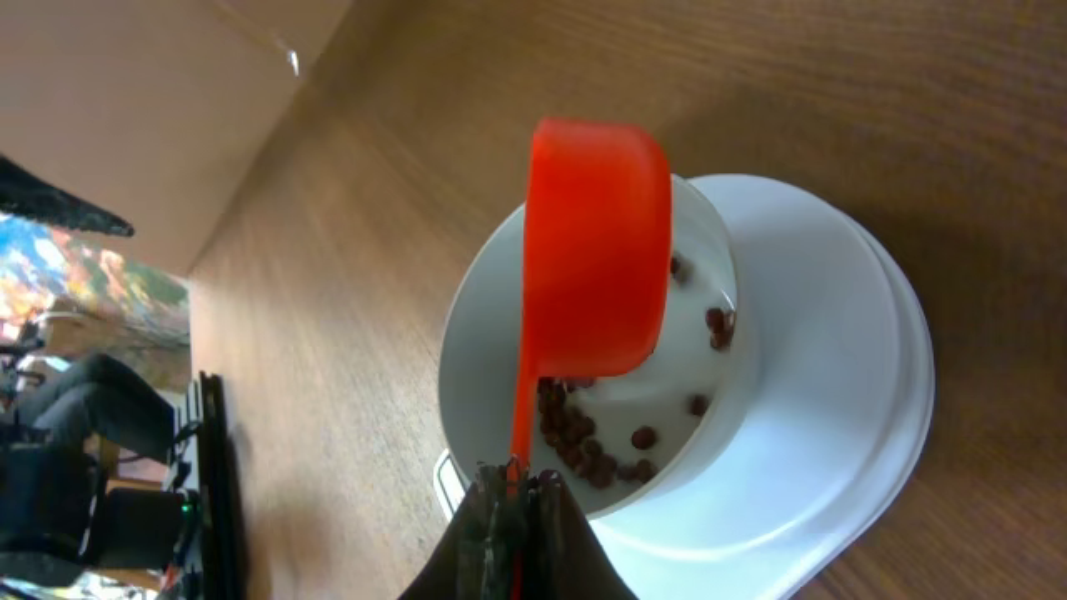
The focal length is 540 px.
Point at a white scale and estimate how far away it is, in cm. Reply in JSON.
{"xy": [736, 535], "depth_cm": 16.8}
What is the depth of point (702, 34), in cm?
30.8
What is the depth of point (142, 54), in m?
0.73
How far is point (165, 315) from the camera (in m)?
2.42
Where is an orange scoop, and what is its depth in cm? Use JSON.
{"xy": [597, 200], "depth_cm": 10.0}
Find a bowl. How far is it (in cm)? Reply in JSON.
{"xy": [639, 399], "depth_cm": 20.0}
